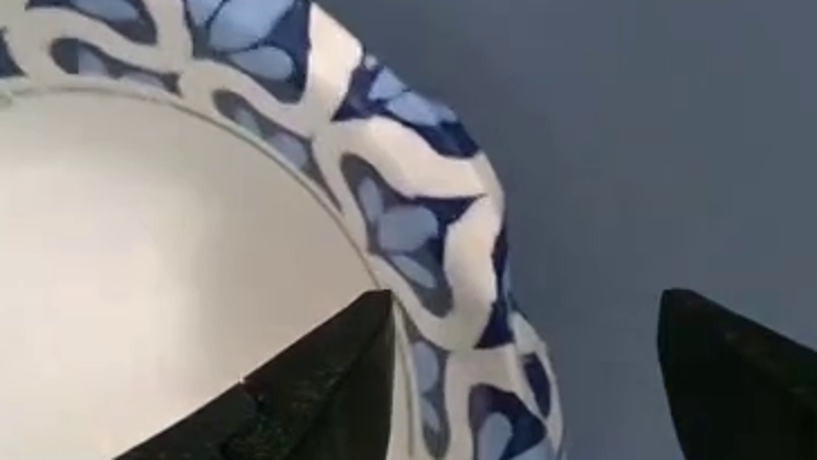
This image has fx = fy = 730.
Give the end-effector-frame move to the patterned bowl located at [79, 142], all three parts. 89 mm left, then 15 mm up, then 47 mm forward
